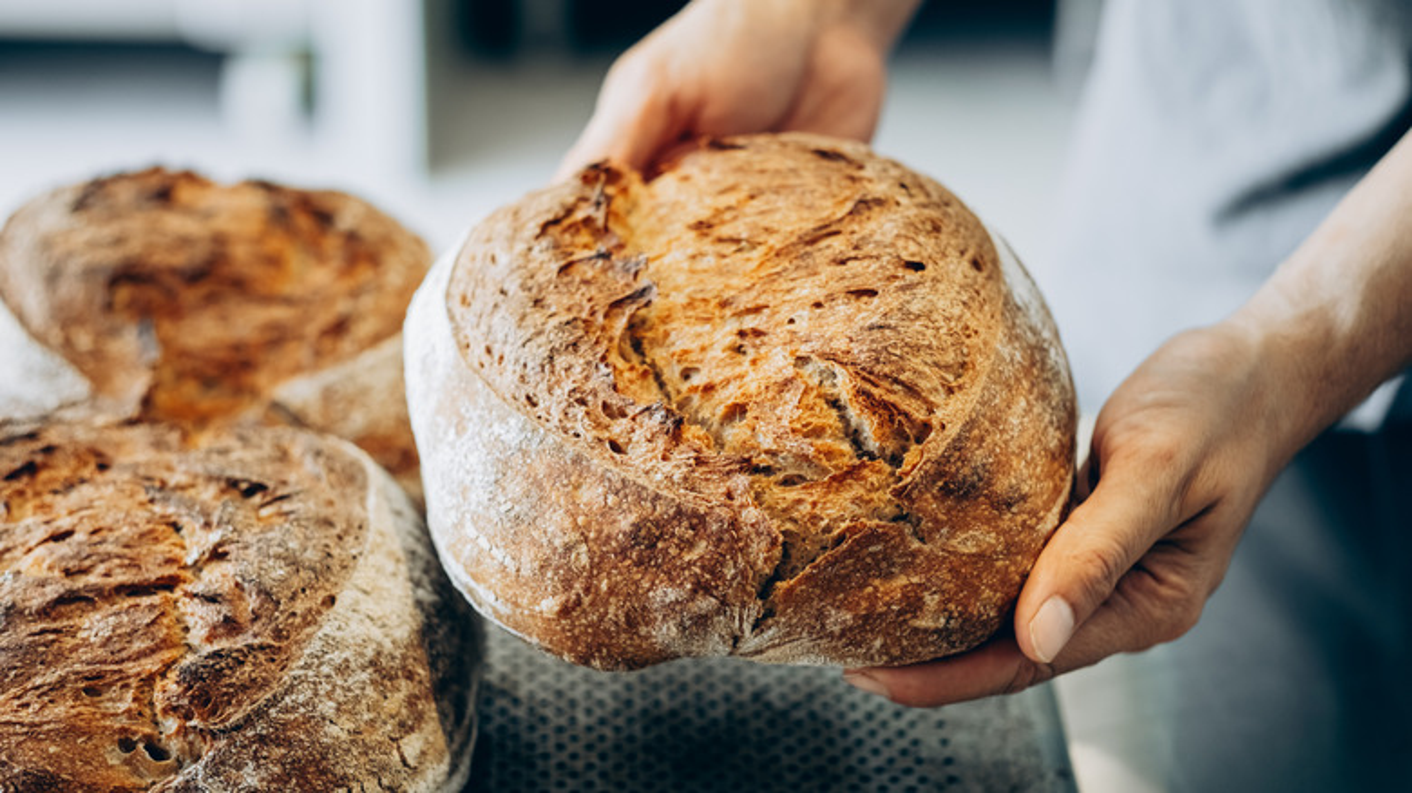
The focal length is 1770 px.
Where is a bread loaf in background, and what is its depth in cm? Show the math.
Position in the image: (741, 411)
Endpoints: (410, 401), (1072, 422)
Apparent span = sqrt((1072 - 410)**2 + (422 - 401)**2) = 662 px
Real span ~ 24.0 cm
Distance from the camera = focal length * real span / apparent span = 1770 * 24.0 / 662 = 64.2 cm
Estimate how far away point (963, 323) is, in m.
0.654
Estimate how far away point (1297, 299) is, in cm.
72.8
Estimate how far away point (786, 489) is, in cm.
62.5
